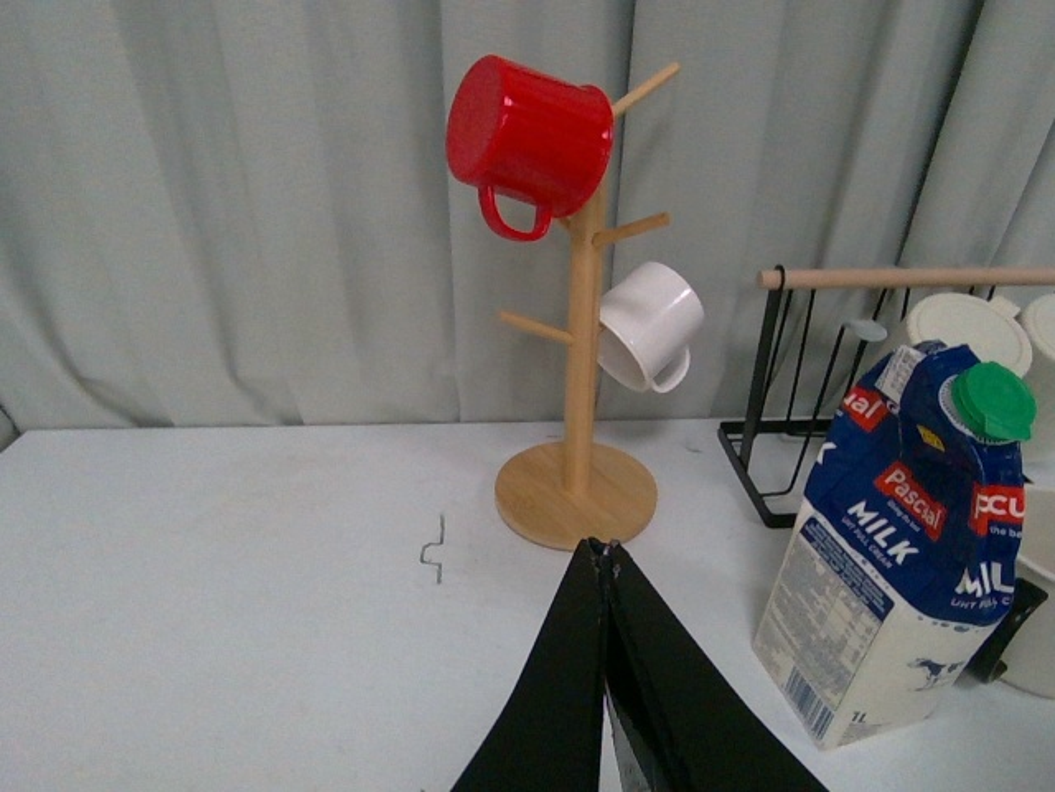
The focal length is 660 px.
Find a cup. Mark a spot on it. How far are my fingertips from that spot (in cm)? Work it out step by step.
Where the fingertips would meet: at (585, 545), depth ≈ 10.2 cm
Cup: at (653, 312), depth ≈ 44.2 cm
Ahead = object depth − fingertip depth = 44.2 − 10.2 = 34.0 cm
Right of the fingertips ≈ 7.6 cm
Down from the fingertips ≈ -8.4 cm
Total distance = √(ahead² + right² + down²) = √(34.0² + 7.6² + (-8.4)²) = 35.8 cm
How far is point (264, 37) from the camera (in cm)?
40.5
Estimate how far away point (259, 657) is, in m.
0.392
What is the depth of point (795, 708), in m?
0.361
